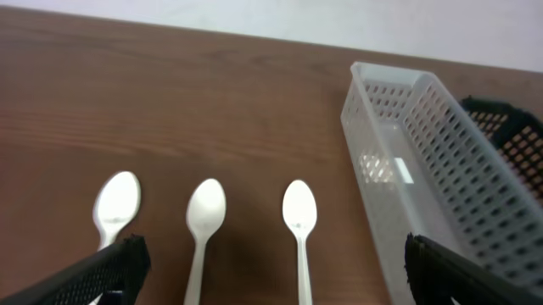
(1) depth of the point at <421, 278>
(A) 8 cm
(B) 4 cm
Solution: A
(2) How far off is the point at <335, 48> from whoever took this picture?
(A) 60 cm
(B) 179 cm
(C) 104 cm
Solution: A
(3) Compare the point at <190, 20> with the point at <486, 135>: which one is closer to the camera?
(A) the point at <486, 135>
(B) the point at <190, 20>
Solution: A
(4) The point at <130, 38> or the point at <13, 61>: which one is farther away from the camera?
(A) the point at <130, 38>
(B) the point at <13, 61>
Solution: A
(5) What's the distance to the point at <254, 239> from the camera position?
(A) 28 cm
(B) 13 cm
Solution: A
(6) Not the pixel distance, the real one: how far is the point at <486, 135> from the point at <13, 61>?
(A) 71 cm
(B) 134 cm
Solution: A
